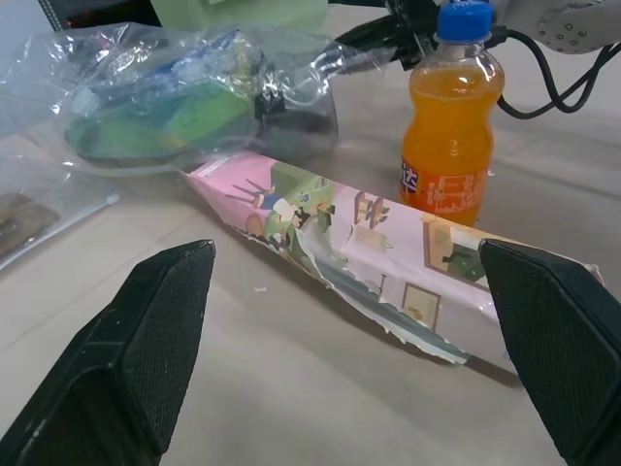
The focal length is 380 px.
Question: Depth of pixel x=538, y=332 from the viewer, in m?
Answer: 0.07

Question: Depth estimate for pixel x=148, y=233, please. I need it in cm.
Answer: 33

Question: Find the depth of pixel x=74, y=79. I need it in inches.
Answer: 11

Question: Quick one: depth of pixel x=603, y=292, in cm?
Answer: 7

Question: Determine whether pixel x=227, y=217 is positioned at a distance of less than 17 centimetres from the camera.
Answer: No

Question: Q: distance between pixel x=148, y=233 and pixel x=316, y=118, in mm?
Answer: 173

